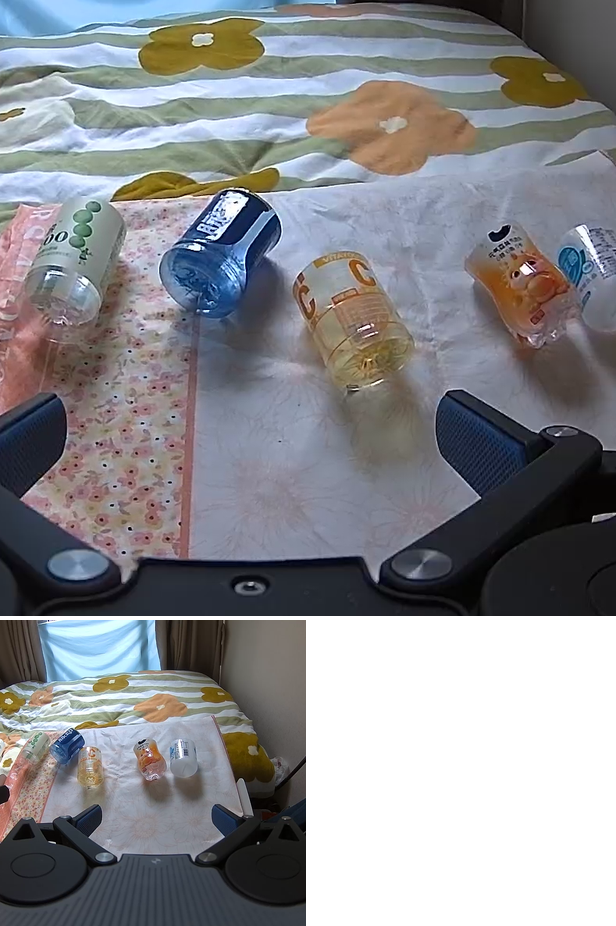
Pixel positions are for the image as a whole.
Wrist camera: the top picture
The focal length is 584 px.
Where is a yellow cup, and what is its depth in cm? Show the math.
Pixel: (354, 321)
Edges: (315, 258), (383, 378)
Size in the image = √((383 − 315)² + (378 − 258)²) = 138 px
True size ≈ 9.4 cm
Distance from the camera = focal length × true size / size in the image = 584 × 9.4 / 138 = 39.8 cm
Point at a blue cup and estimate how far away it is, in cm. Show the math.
Pixel: (220, 253)
Edges: (179, 305), (268, 204)
Size in the image = √((268 − 179)² + (305 − 204)²) = 135 px
True size ≈ 10.2 cm
Distance from the camera = focal length × true size / size in the image = 584 × 10.2 / 135 = 44.1 cm
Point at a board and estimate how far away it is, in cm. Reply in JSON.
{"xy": [286, 473], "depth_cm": 34.7}
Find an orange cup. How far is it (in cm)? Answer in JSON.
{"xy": [522, 284], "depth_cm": 38.0}
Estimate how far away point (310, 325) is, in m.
0.390
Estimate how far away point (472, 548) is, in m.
0.063
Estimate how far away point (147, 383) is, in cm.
40.1
